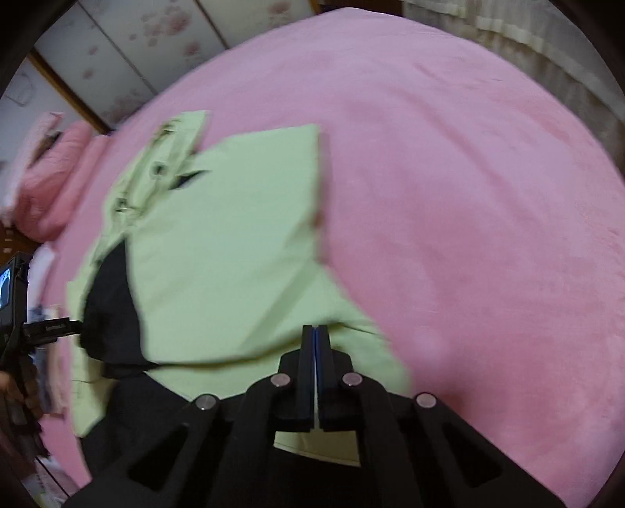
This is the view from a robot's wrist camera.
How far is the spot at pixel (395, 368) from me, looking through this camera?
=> I'd estimate 13.9 centimetres.
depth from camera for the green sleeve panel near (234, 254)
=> The green sleeve panel near (234, 254) sits about 21.1 centimetres away.
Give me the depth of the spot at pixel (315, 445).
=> The camera is 12.7 centimetres from the spot at pixel (315, 445).
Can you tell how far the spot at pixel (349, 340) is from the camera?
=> Approximately 15.2 centimetres.
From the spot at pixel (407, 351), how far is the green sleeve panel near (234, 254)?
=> Around 16.4 centimetres, point to point.
